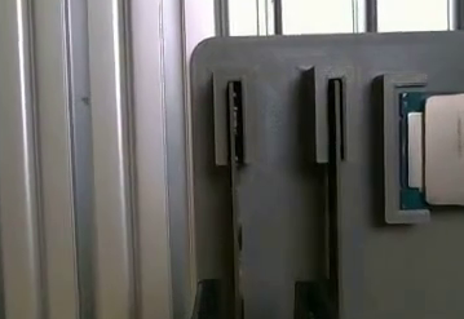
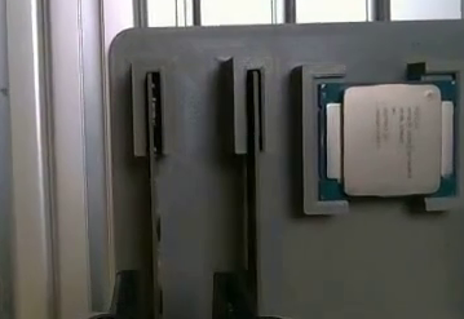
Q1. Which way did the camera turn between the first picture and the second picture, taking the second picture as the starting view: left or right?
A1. left

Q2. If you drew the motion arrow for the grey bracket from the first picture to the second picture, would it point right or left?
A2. left

